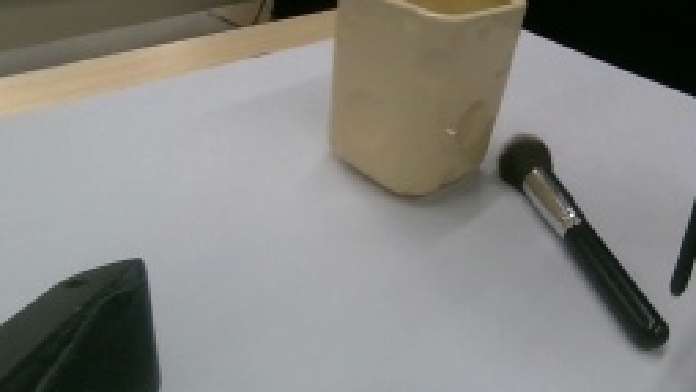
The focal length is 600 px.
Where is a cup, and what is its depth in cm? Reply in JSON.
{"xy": [428, 20], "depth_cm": 27.6}
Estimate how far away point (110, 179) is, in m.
0.325
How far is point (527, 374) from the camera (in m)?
0.257
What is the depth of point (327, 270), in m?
0.291
